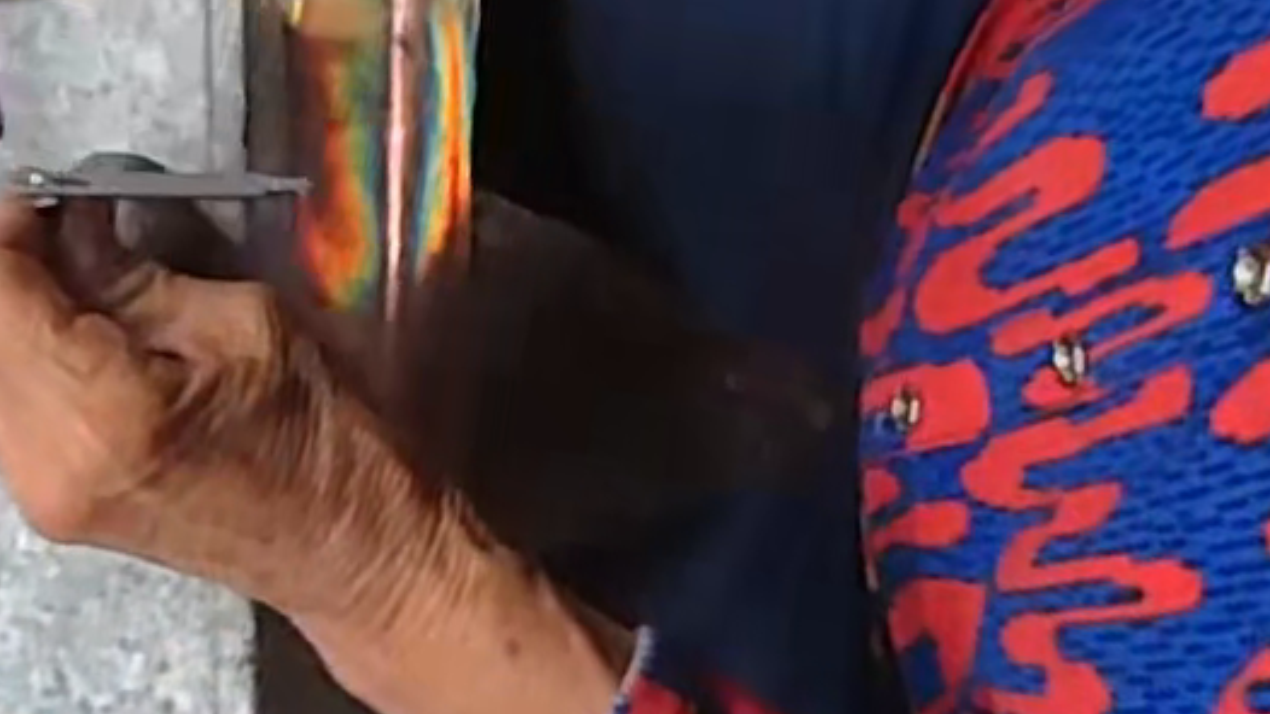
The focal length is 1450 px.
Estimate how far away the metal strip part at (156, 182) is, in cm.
28.0
